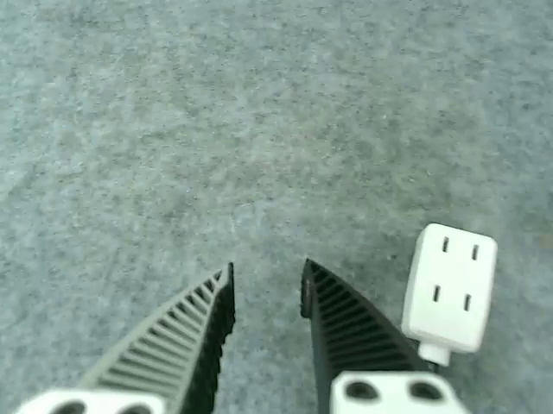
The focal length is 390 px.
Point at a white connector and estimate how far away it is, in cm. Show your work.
Location: (448, 297)
Edge pixels: (436, 362), (461, 229)
Size in pixels = sqrt((461 - 436)^2 + (362 - 229)^2) = 135 px
Real size: about 5.6 cm
Depth = focal length * real size / size in pixels = 390 * 5.6 / 135 = 16.2 cm
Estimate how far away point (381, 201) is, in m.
0.193
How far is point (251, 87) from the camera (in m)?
0.212
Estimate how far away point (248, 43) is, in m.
0.221
